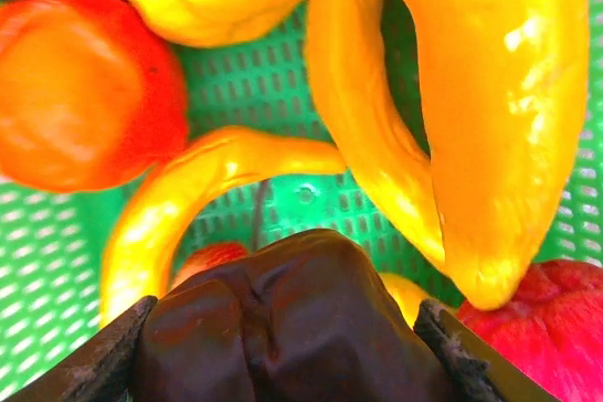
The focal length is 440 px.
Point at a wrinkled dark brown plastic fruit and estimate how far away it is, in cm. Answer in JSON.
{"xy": [285, 342], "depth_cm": 7.2}
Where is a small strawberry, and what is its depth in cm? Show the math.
Position in the image: (217, 254)
Edges: (177, 273), (240, 244)
Apparent size = sqrt((240 - 177)^2 + (273 - 244)^2) = 69 px
Actual size ≈ 3.1 cm
Distance = focal length * actual size / apparent size = 440 * 3.1 / 69 = 19.8 cm
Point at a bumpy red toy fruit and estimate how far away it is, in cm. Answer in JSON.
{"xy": [568, 329], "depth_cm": 12.2}
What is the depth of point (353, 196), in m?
0.200
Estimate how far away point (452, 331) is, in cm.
7.9
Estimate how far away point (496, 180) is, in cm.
10.2
